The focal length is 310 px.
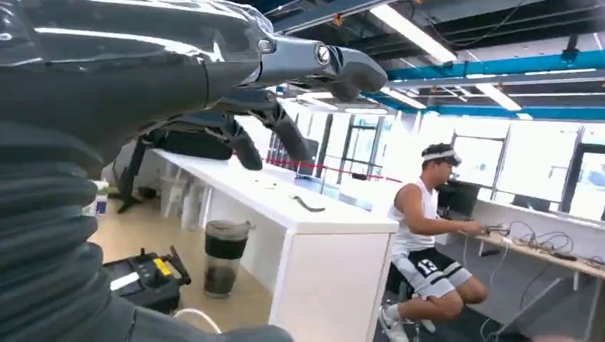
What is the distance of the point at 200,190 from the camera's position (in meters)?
0.997

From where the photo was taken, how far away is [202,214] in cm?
99.6

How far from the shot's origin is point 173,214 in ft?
3.471
